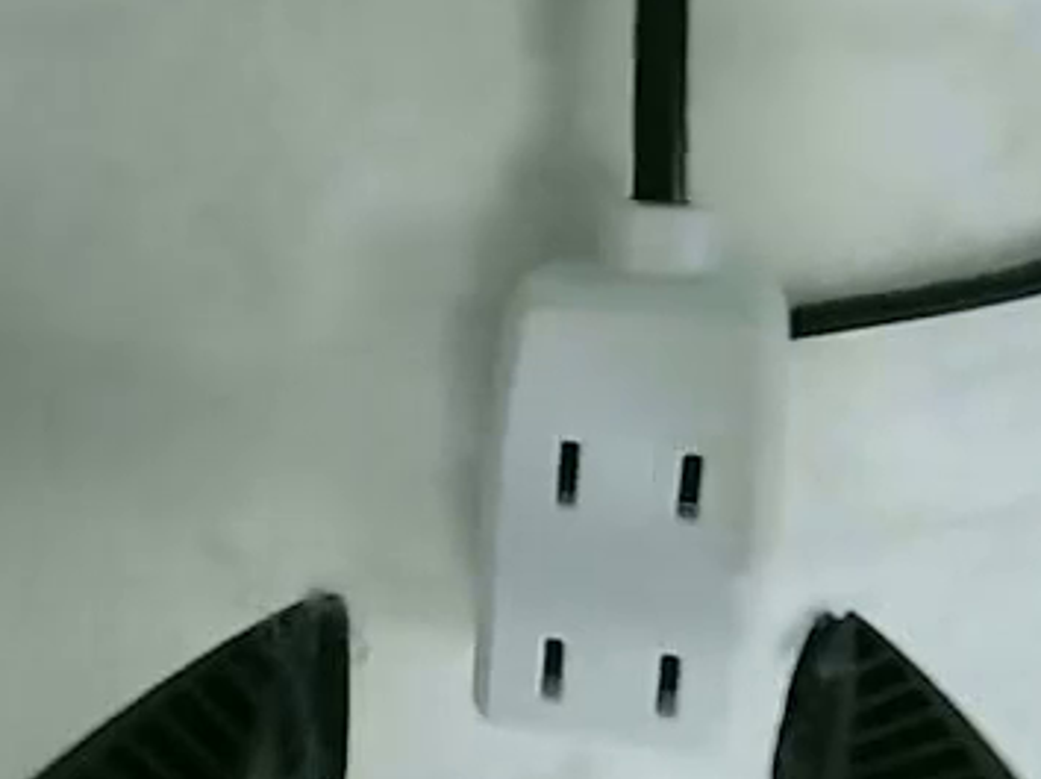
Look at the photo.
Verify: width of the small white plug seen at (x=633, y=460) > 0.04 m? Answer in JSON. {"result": false}
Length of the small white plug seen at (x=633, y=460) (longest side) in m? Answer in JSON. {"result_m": 0.055}
